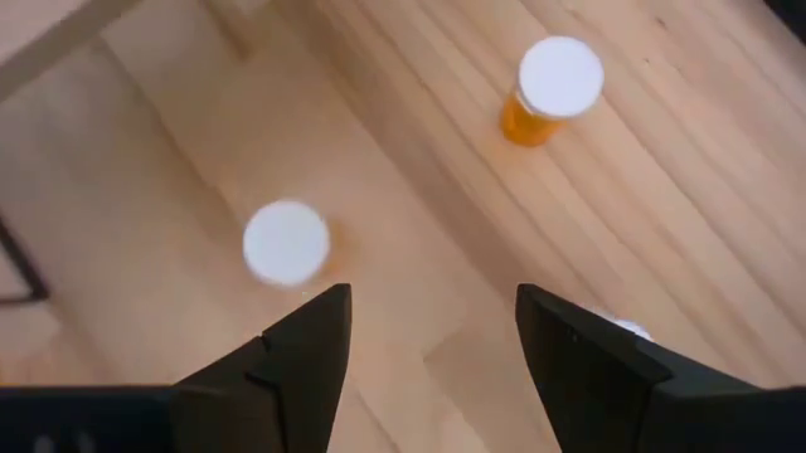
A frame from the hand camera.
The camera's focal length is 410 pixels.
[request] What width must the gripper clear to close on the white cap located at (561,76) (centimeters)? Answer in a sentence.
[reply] To fit around the white cap located at (561,76), the fingers should spread 4.5 cm.
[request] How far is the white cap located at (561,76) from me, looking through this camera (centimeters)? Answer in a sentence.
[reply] Relative to the camera, the white cap located at (561,76) sits at a depth of 21.8 cm.
